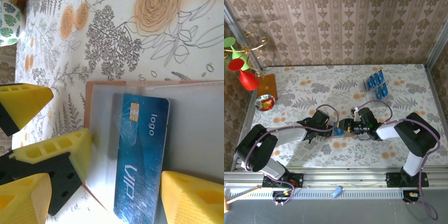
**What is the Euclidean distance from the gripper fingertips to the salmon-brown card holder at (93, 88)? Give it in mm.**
roughly 101 mm

